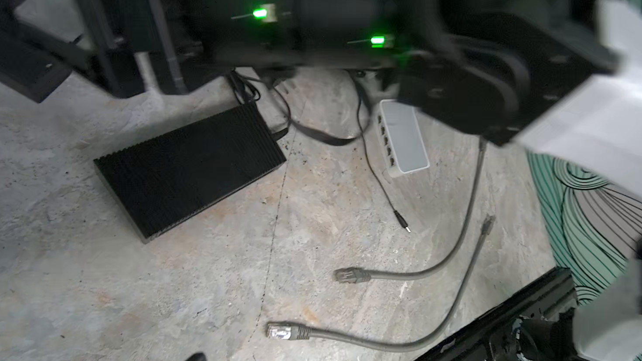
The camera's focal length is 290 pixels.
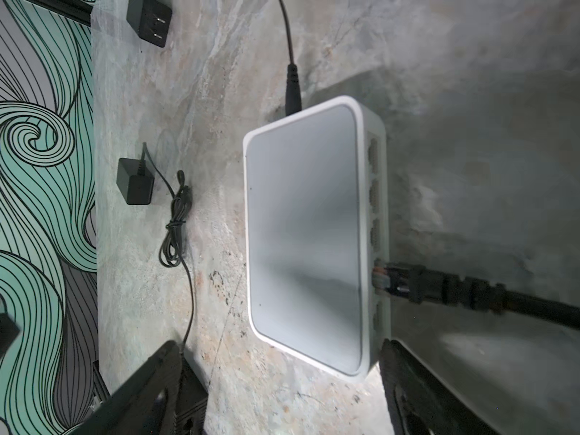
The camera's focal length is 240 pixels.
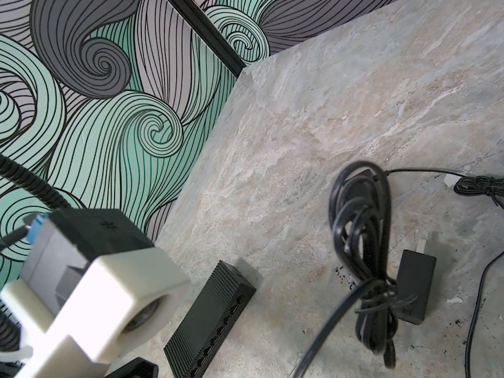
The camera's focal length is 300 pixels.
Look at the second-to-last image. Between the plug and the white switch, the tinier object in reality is the plug.
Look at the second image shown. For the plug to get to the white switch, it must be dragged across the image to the left.
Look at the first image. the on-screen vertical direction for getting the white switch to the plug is down
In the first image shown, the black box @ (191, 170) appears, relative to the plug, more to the left.
